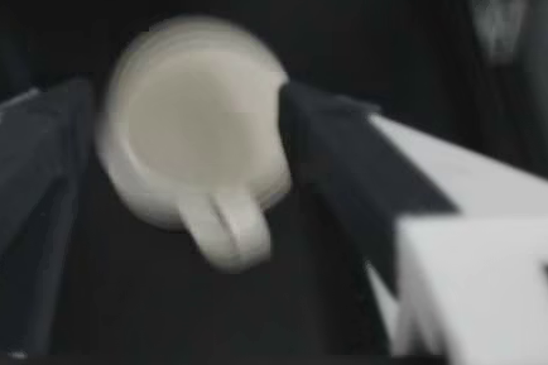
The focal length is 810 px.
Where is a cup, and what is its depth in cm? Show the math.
Pixel: (190, 123)
Edge pixels: (171, 227), (233, 25)
Size in pixels = √((233 − 171)² + (227 − 25)²) = 211 px
True size ≈ 11.7 cm
Distance from the camera = focal length × true size ÷ size in pixels = 810 × 11.7 ÷ 211 = 44.9 cm
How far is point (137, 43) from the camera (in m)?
0.426
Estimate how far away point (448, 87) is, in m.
0.470
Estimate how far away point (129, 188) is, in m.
0.401
